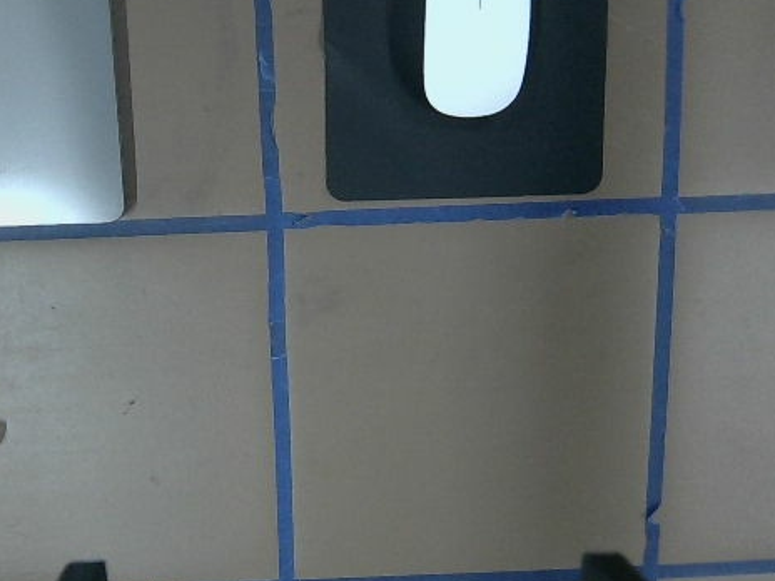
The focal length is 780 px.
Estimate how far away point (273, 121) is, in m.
0.459
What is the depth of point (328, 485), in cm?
50.1
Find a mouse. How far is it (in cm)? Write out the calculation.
Location: (476, 2)
Endpoints: (424, 10), (529, 14)
Apparent size = √((529 − 424)² + (14 − 10)²) = 105 px
Actual size ≈ 5.8 cm
Depth = focal length × actual size / apparent size = 780 × 5.8 / 105 = 43.1 cm
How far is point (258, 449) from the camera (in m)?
0.497
